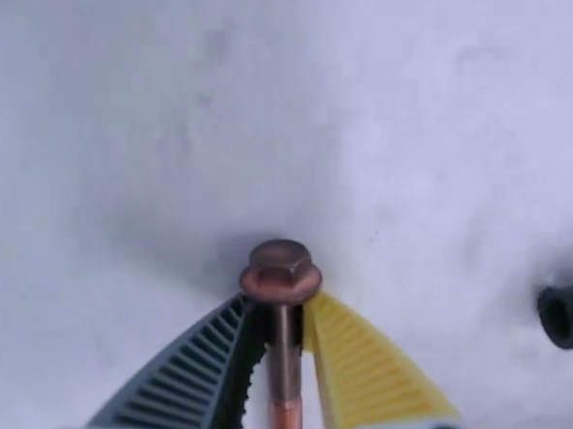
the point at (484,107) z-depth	120 mm
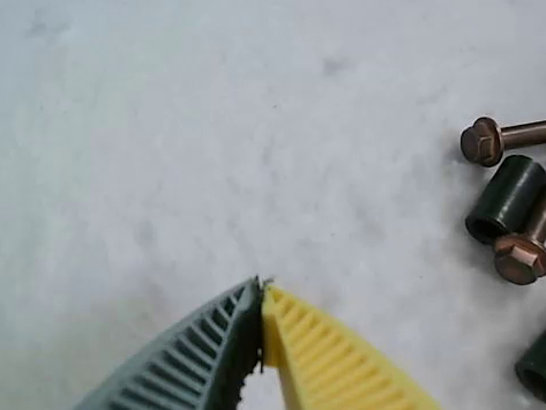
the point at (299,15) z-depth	256 mm
